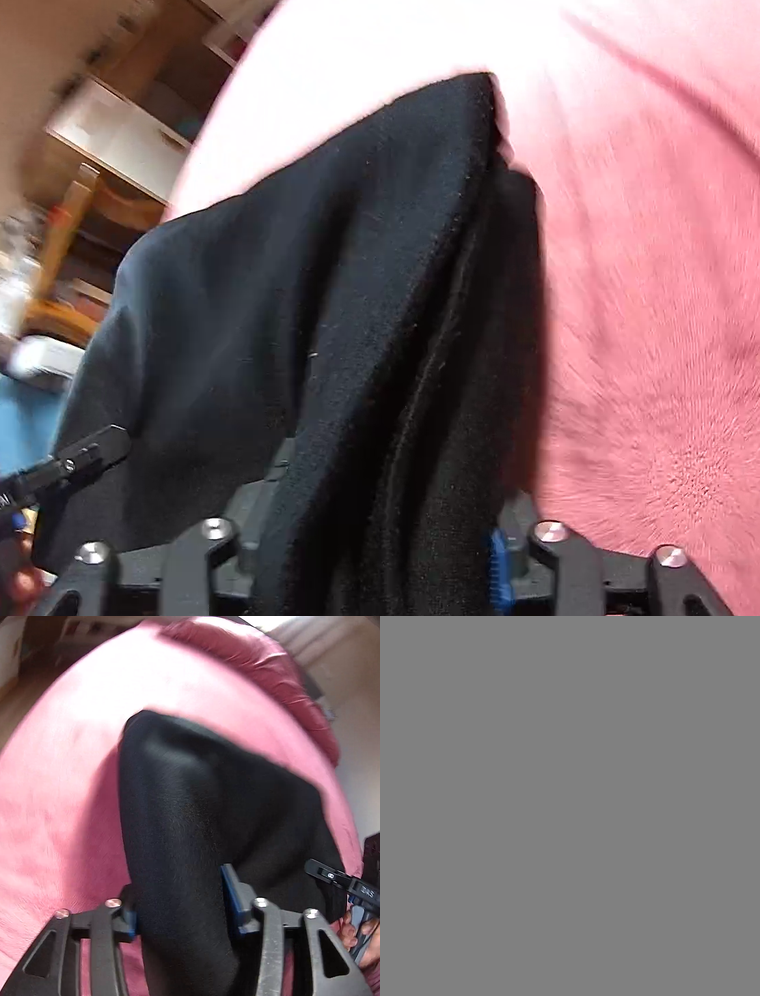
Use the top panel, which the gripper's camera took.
camera depth of point x=548, y=180: 136mm
Euclidean point x=553, y=179–the wooden cabinet at x=125, y=136: 1451mm
nearest to cam (point x=617, y=232|the wooden cabinet at x=125, y=136): Point x=617, y=232
deeper object, point x=81, y=131 vs point x=548, y=398: Point x=81, y=131
point x=716, y=408 z distance from camera: 78mm
distance from point x=233, y=61 to point x=548, y=398: 1725mm
point x=233, y=61 z-depth: 1373mm
